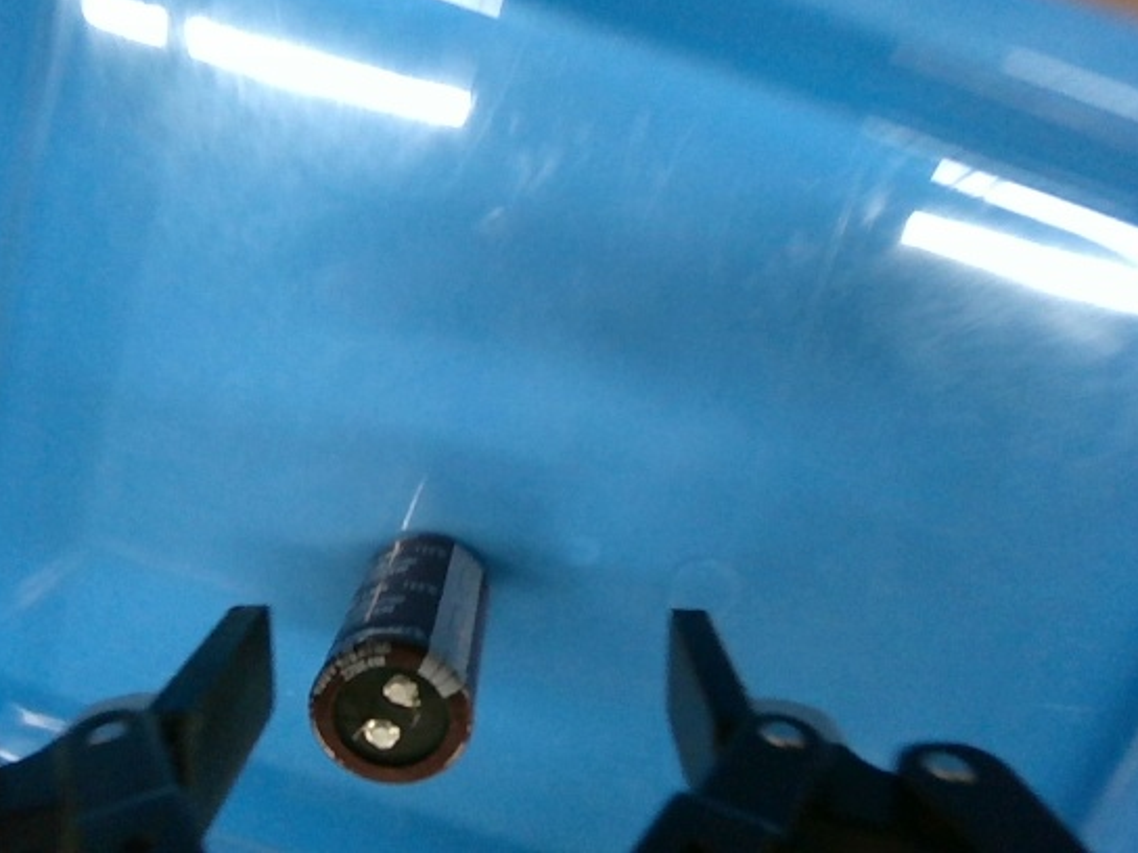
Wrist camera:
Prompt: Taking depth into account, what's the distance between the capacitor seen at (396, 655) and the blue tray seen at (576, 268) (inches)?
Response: Straight line: 3.3 in.

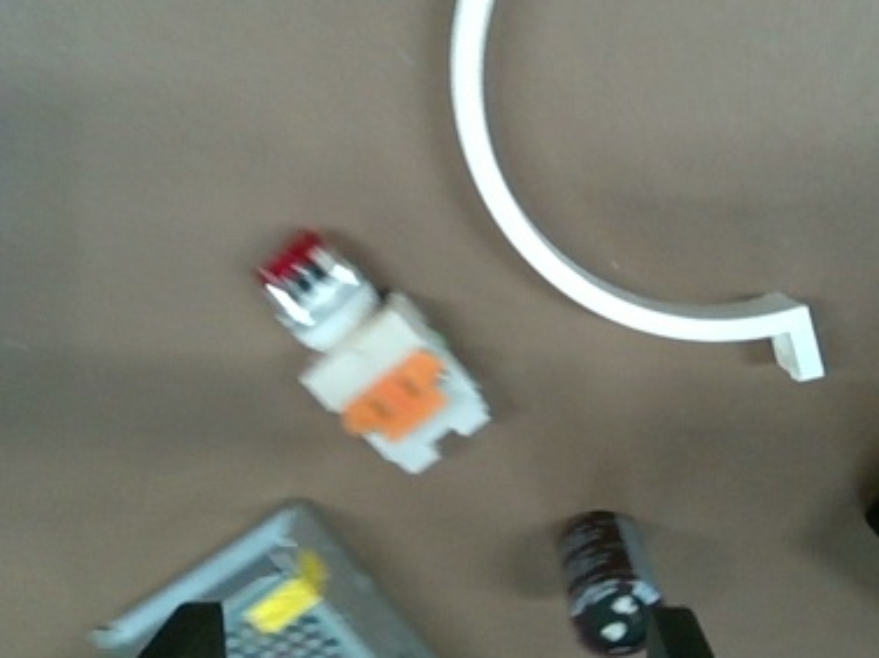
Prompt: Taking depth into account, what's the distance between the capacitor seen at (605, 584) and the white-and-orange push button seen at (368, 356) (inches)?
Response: Straight line: 4.0 in.

